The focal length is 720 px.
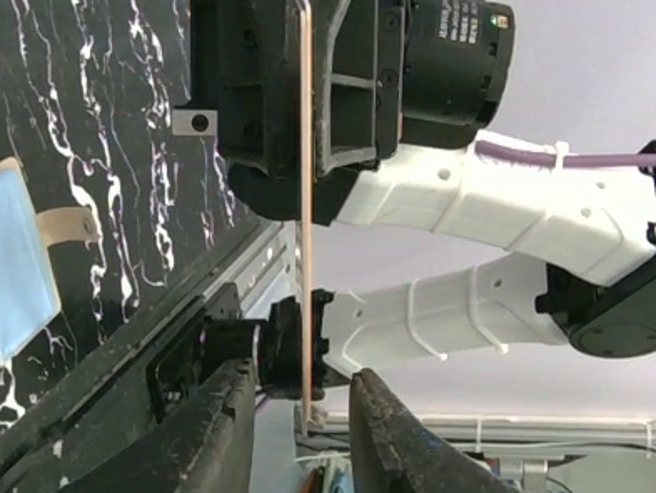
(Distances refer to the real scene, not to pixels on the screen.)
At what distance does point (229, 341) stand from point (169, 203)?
0.135m

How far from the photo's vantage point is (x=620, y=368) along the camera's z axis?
0.882m

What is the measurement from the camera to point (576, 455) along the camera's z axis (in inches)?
35.06

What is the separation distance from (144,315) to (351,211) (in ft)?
0.840

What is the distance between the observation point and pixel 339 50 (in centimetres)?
23.9

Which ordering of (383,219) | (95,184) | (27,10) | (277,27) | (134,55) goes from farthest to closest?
(134,55) > (95,184) > (27,10) > (383,219) > (277,27)

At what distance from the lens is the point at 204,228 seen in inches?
27.72

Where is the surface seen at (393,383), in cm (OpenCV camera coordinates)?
(8.5, 18.2, 95.2)

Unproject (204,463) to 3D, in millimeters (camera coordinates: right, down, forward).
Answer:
(-15, 27, 87)

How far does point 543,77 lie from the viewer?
0.792 meters

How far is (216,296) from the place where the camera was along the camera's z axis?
71.6cm

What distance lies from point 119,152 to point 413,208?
265 millimetres

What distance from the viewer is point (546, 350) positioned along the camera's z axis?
89.2 cm

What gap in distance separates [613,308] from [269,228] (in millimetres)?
514

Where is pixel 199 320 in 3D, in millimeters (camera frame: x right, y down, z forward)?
(-120, 68, 666)

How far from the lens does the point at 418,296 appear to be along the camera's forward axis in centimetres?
55.5

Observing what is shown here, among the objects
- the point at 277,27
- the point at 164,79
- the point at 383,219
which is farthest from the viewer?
the point at 164,79

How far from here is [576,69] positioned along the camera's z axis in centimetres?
78.2

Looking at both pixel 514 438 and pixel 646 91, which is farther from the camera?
pixel 514 438

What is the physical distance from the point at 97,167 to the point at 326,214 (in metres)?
0.213

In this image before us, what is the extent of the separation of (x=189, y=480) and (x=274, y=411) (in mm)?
820

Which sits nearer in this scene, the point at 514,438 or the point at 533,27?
the point at 533,27

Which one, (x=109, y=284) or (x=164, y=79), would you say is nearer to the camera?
(x=109, y=284)
